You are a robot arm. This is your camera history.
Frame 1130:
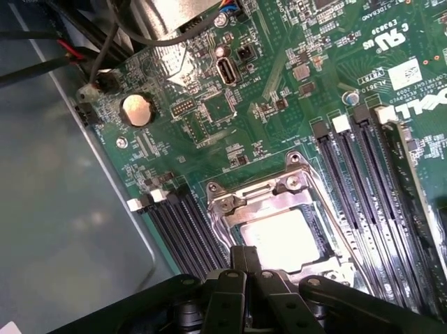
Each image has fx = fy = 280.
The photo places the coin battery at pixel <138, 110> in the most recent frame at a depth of 17.3 centimetres.
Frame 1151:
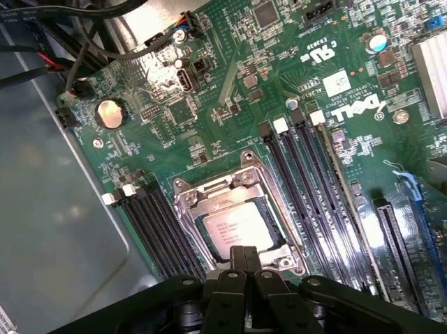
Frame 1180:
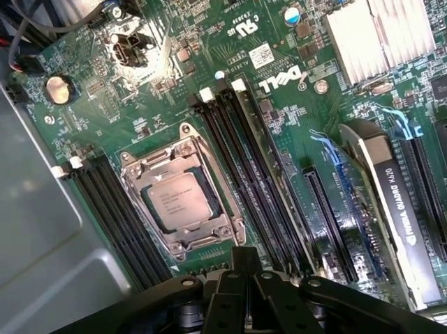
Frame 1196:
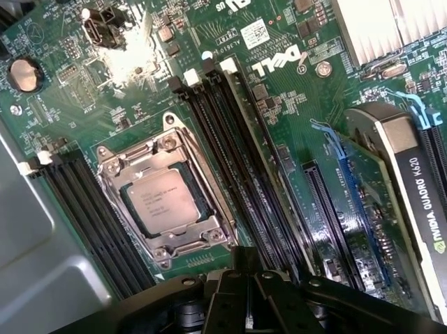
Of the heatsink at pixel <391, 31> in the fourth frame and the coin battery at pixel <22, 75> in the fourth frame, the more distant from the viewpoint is the coin battery.
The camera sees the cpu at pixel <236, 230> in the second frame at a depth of 19.7 centimetres.
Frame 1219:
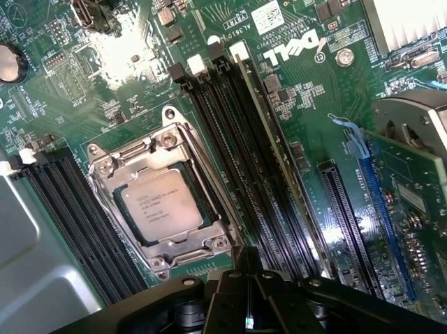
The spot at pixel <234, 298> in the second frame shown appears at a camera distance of 8.7 centimetres.
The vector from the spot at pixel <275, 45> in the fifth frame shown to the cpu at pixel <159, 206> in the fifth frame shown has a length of 10.9 centimetres.
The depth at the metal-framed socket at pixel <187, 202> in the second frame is 20.0 centimetres.
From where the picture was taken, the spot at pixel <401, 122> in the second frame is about 15.8 centimetres away.
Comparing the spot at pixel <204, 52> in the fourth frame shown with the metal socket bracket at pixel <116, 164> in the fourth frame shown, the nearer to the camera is the spot at pixel <204, 52> in the fourth frame shown.
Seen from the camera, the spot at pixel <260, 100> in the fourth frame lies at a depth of 15.9 centimetres.
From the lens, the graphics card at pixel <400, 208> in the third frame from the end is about 11.3 centimetres away.
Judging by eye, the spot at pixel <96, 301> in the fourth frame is 22.2 centimetres from the camera.
